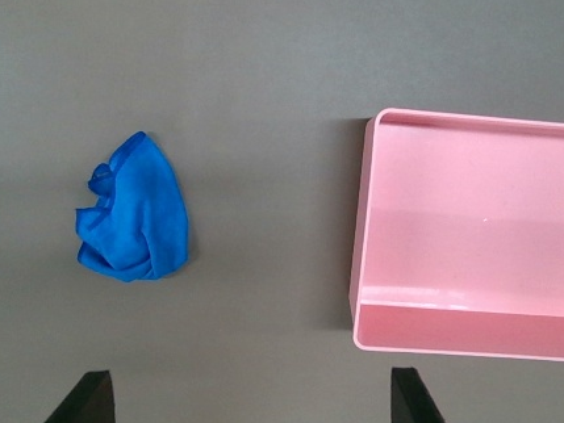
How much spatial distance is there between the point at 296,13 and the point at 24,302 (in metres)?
0.464

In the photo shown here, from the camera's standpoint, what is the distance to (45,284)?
23.91 inches

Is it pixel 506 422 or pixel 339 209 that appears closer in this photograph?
pixel 339 209

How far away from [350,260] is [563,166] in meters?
0.269

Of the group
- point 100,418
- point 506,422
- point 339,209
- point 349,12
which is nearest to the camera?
point 100,418

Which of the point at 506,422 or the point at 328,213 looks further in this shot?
the point at 506,422

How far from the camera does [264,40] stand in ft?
1.818

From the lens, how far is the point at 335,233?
0.597m

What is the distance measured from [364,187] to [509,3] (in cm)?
25.9

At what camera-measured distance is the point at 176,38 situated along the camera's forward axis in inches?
21.78

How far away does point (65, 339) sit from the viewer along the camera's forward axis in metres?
0.621

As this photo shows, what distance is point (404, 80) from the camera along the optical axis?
1.848 ft

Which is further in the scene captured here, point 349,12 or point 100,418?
point 349,12

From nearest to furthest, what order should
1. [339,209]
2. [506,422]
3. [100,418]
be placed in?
[100,418] < [339,209] < [506,422]

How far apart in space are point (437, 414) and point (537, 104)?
53.9 centimetres

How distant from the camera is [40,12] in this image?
546 millimetres

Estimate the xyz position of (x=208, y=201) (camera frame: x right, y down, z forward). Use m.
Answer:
(-0.085, -0.012, 0.590)

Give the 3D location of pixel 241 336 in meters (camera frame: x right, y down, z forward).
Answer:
(-0.049, 0.152, 0.622)

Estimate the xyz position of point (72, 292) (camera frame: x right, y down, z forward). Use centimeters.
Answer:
(-24.9, 9.6, 61.0)

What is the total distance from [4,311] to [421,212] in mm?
510

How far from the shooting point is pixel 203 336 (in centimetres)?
62.1

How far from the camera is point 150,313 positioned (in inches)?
24.23

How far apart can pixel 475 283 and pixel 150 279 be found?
38.2 centimetres
